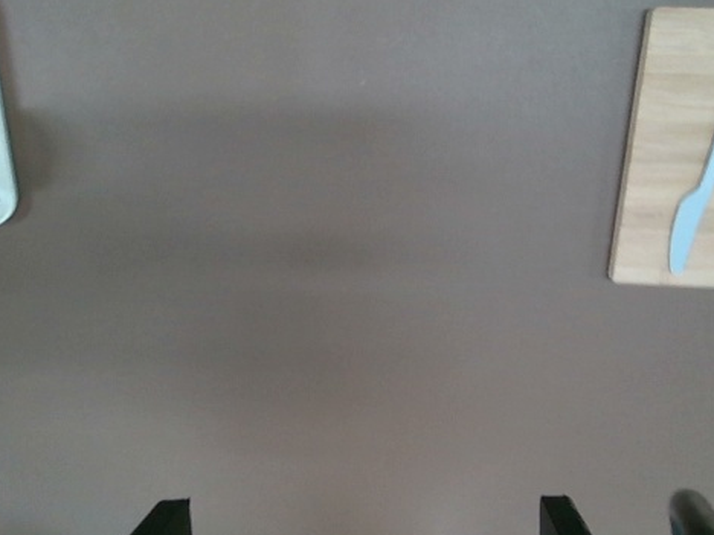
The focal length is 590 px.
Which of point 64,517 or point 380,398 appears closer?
point 380,398

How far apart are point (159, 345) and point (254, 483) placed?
0.188 meters

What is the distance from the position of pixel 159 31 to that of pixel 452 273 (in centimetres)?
33.7

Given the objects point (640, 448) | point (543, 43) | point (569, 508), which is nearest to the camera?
point (569, 508)

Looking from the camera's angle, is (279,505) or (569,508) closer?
(569,508)

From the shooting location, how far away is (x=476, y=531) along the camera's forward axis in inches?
25.49

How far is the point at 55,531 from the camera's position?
713 mm

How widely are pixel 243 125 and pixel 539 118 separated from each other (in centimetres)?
26.4

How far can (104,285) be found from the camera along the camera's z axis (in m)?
0.610

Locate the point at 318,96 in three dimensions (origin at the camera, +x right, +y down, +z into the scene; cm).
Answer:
(-3.3, -15.0, 53.2)

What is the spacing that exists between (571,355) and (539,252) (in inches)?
4.51

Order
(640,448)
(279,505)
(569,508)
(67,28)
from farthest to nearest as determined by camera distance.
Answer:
(279,505)
(640,448)
(67,28)
(569,508)

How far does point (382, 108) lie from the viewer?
20.78 inches

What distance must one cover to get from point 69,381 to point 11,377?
6.3 cm

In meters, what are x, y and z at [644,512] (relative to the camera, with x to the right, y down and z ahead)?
(0.318, 0.272, 0.616)

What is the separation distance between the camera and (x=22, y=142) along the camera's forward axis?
57.7 cm

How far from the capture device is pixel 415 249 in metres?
0.561

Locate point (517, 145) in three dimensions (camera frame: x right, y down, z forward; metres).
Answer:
(0.144, -0.109, 0.522)

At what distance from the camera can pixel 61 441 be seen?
2.210ft

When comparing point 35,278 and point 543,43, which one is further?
point 35,278

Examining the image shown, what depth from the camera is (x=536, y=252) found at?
1.797ft

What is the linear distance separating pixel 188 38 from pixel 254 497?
1.573 ft

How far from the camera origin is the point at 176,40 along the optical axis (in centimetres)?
53.2
